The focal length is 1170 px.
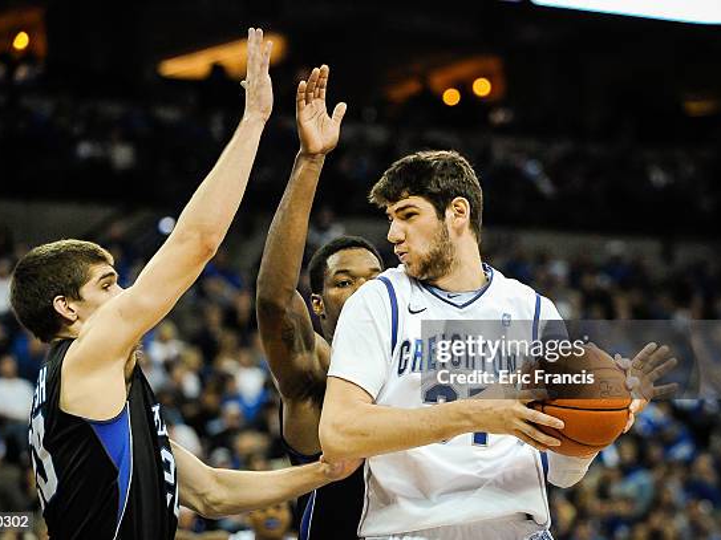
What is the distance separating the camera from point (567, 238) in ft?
69.2

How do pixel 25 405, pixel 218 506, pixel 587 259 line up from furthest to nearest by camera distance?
pixel 587 259
pixel 25 405
pixel 218 506

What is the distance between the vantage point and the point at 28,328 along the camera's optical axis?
4.13 m

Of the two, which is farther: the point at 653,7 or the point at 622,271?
the point at 622,271

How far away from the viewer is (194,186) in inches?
698

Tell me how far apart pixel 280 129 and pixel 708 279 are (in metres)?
7.86

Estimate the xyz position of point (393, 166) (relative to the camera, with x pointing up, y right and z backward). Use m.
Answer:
(0.36, 0.12, -4.08)

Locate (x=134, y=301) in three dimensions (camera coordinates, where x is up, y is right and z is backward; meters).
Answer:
(-0.10, -0.72, -3.71)

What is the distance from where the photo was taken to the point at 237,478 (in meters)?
4.73

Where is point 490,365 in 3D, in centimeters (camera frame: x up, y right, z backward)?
(-32, 43, -389)

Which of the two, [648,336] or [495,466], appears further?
[648,336]

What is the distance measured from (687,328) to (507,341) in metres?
14.2

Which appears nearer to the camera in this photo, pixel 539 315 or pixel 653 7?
pixel 539 315

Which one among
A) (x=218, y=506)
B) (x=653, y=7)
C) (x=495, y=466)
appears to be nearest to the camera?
(x=495, y=466)

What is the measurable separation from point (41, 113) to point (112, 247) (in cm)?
427

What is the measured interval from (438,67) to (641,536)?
62.0 feet

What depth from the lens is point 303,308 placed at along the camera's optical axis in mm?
4674

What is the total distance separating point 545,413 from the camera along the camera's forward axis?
3.41m

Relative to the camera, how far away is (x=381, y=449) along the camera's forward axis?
3.53 meters

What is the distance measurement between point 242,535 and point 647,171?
17.2 meters

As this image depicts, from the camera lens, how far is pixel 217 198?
381 centimetres

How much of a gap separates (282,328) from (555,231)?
1696 centimetres

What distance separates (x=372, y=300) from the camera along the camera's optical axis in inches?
152
